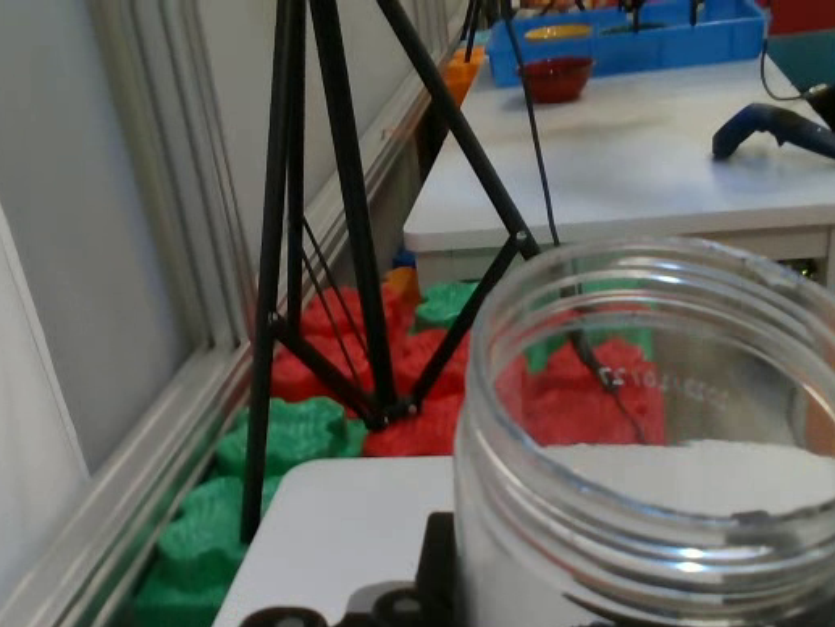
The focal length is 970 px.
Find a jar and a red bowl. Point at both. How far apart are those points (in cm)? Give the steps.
Jar: pixel (700, 550), depth ≈ 12.6 cm
Red bowl: pixel (556, 79), depth ≈ 195.0 cm
Offset in the image plane ≈ 67.8 cm
Depth offset = 195.0 − 12.6 = 182.4 cm
Straight-line distance = √(offset in the image plane² + depth offset²) = √(67.8² + 182.4²) = 194.6 cm
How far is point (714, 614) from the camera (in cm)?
12.8
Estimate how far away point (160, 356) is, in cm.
106.2
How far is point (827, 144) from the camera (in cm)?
135.9
